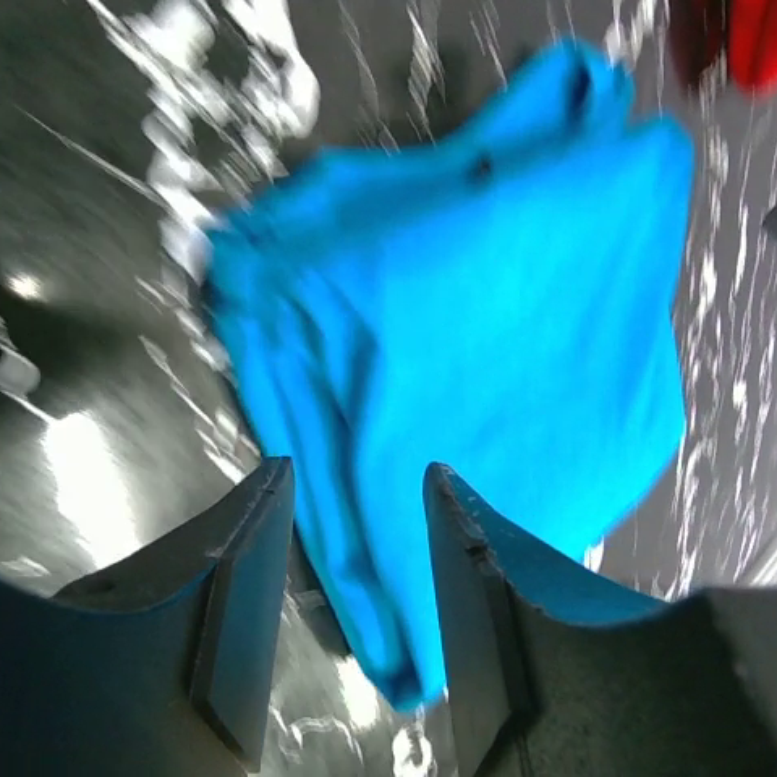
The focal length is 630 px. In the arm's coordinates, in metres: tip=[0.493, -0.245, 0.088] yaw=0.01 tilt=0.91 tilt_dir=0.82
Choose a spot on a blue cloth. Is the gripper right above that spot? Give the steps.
Blue cloth: at (455, 300)
Spot straight below the gripper: (214, 411)
Error right in the image ≈ 0.074 m
Error up in the image ≈ 0.033 m
Image right, in the arm's axes = (cos(yaw), sin(yaw)) = (cos(0.01), sin(0.01)) = (1.000, 0.010)
Image up, in the arm's axes = (-sin(yaw), cos(yaw)) = (-0.010, 1.000)
Move = error right × image right + error up × image up = 0.074 × (1.000, 0.010) + 0.033 × (-0.010, 1.000) = (0.074, 0.034) m
New position = tip + move = (0.493, -0.245) + (0.074, 0.034) = (0.567, -0.211) m
Length of the move = √(0.074² + 0.034²) = 0.081 m
Lined up (within 0.02 m)? 0.081 ≥ 0.02, so no
